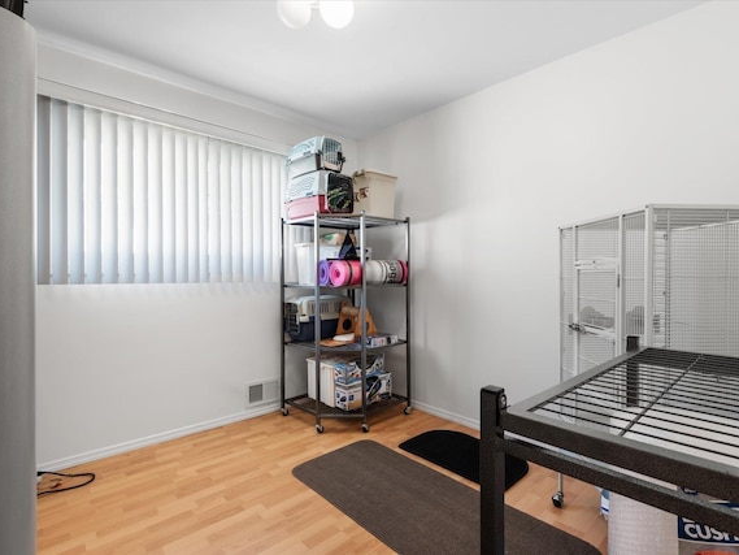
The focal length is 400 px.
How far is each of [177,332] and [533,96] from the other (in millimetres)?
2749

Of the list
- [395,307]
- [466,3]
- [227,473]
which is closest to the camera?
[466,3]

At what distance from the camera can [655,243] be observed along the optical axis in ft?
4.67

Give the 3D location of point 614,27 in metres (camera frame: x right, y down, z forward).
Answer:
(1.27, -1.29, 2.01)

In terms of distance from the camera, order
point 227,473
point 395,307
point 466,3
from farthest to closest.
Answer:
point 395,307 > point 227,473 > point 466,3

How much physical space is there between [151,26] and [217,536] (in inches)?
96.2

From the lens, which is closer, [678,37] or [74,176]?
[678,37]

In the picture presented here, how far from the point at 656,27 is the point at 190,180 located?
2837mm

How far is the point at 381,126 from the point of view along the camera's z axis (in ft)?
11.2

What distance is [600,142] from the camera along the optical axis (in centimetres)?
215

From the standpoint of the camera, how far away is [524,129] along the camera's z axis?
98.5 inches

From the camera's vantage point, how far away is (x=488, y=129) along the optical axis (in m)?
2.69

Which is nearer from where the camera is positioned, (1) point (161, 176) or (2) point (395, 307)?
(1) point (161, 176)

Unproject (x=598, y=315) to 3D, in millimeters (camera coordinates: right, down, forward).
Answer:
(1069, 176, 1814)

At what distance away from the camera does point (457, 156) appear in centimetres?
289

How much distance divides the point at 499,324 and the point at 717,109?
1.57 metres

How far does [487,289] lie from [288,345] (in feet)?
5.18

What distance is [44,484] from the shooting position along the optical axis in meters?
2.13

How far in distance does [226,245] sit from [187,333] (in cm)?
66

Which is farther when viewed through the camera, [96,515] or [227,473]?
[227,473]

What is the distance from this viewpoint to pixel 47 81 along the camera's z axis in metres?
2.21

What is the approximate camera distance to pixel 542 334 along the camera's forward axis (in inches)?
94.4

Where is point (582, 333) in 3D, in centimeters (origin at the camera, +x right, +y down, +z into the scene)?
(102, 27, 186)
